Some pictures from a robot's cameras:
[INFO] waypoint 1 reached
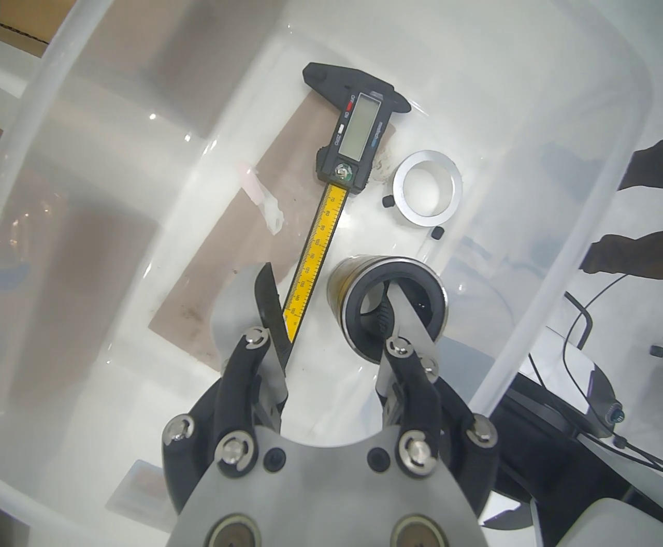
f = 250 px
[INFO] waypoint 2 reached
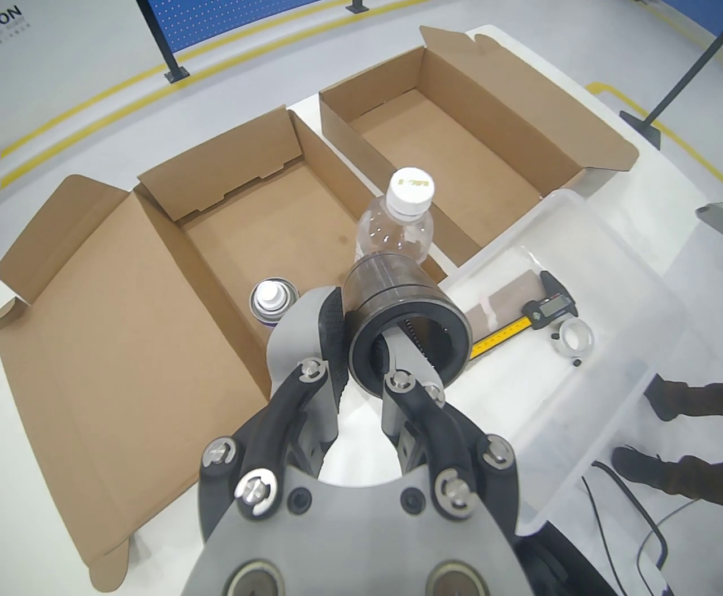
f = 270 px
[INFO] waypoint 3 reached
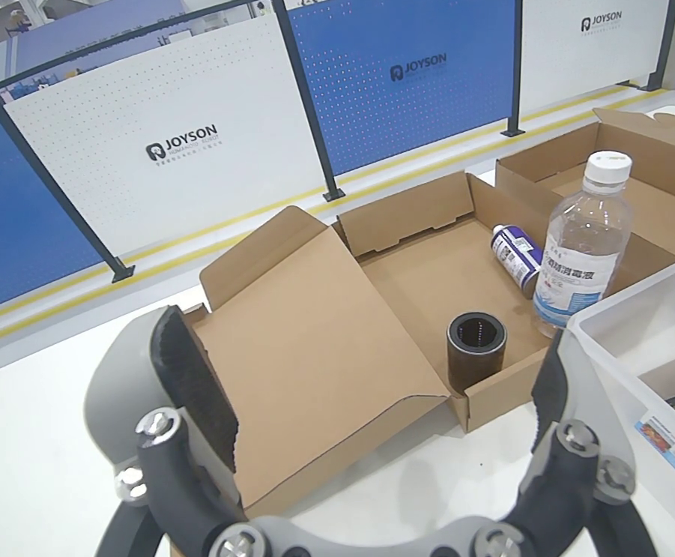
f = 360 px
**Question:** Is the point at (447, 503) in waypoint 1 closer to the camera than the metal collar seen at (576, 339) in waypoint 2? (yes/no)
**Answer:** Yes

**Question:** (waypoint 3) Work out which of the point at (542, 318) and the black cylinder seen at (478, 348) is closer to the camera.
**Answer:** The black cylinder seen at (478, 348)

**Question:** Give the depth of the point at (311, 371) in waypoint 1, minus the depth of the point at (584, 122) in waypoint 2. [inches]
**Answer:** -10.7 in

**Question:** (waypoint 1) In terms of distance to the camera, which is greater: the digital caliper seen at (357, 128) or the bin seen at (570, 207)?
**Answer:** The digital caliper

